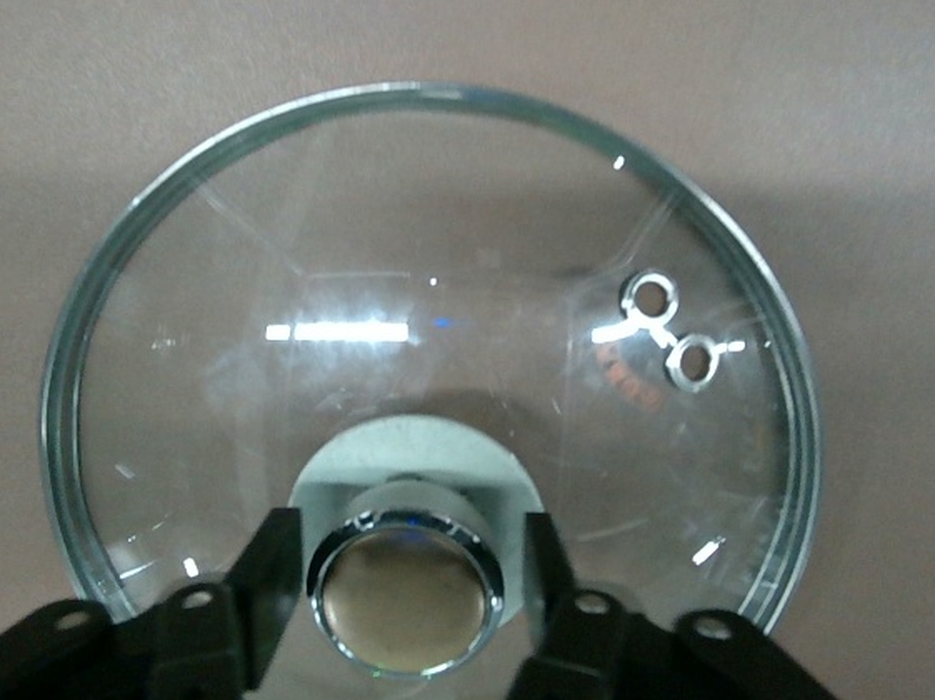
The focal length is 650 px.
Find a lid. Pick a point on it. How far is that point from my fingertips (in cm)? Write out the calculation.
Where the fingertips would meet: at (411, 566), depth ≈ 16.4 cm
Lid: at (467, 257), depth ≈ 18.9 cm
Forward = object depth − fingertip depth = 18.9 − 16.4 = 2.5 cm
Right of the fingertips ≈ 1.5 cm
Down from the fingertips ≈ -8.1 cm
Straight-line distance = √(forward² + right² + down²) = √(2.5² + 1.5² + (-8.1)²) = 8.6 cm
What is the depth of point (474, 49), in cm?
17.9
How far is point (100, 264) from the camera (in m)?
0.194
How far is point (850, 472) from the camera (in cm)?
20.3
